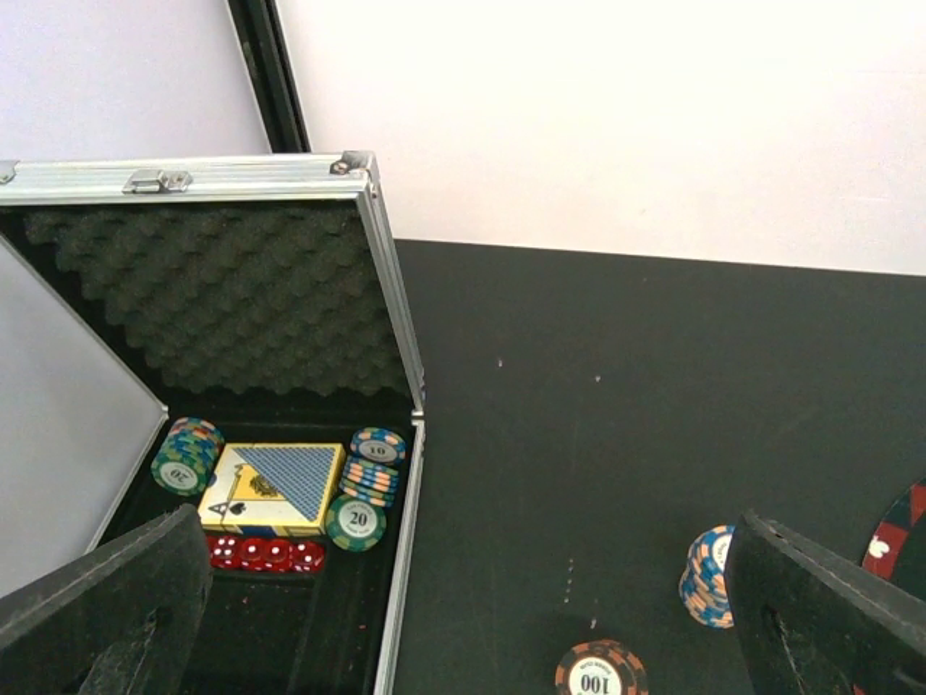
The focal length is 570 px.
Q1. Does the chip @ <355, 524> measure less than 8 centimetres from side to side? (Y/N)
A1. Y

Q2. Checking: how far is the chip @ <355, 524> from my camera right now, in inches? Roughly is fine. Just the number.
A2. 15

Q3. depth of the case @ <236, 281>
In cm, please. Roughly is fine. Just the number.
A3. 33

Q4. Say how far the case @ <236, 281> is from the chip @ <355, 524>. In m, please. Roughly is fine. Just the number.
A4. 0.17

